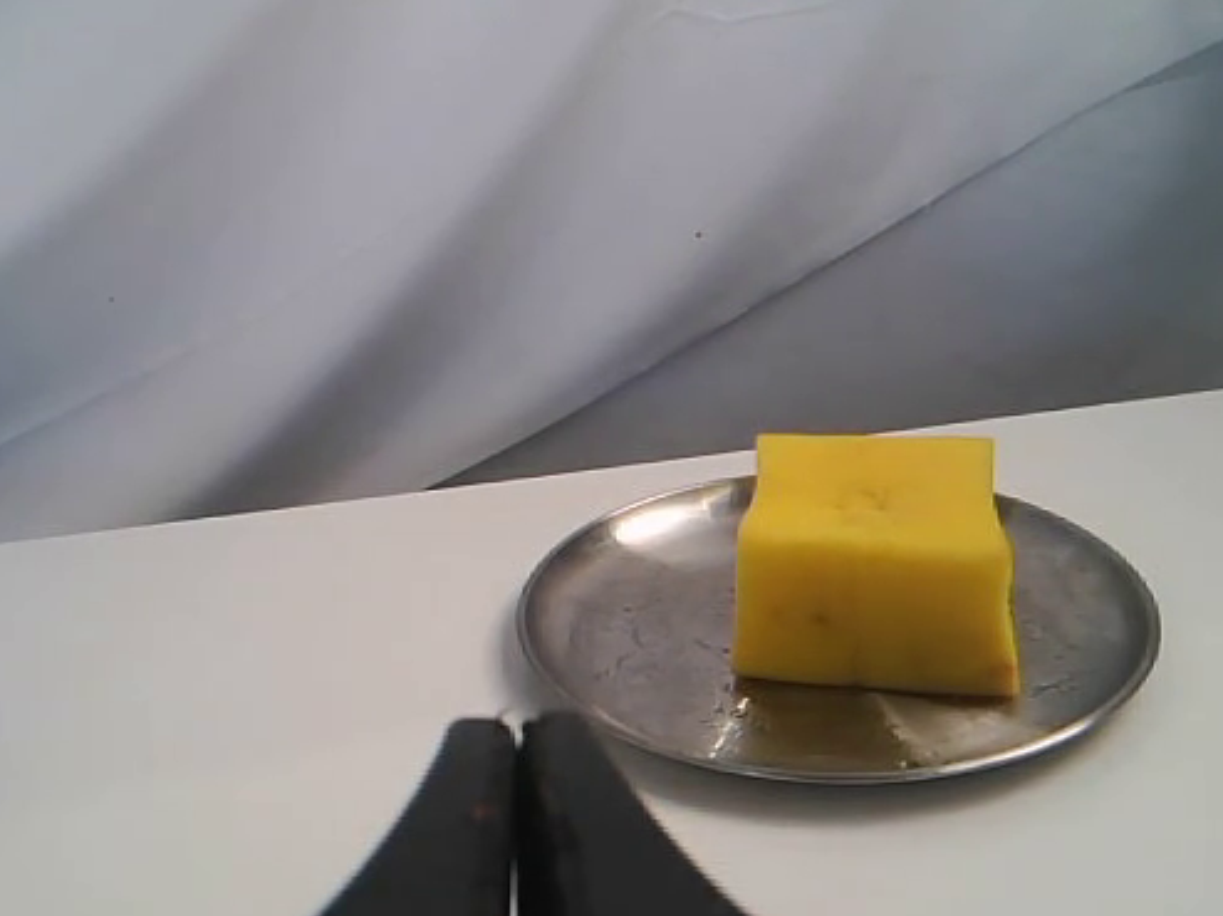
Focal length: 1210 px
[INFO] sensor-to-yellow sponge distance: 356 millimetres
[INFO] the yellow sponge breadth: 76 millimetres
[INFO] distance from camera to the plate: 435 millimetres
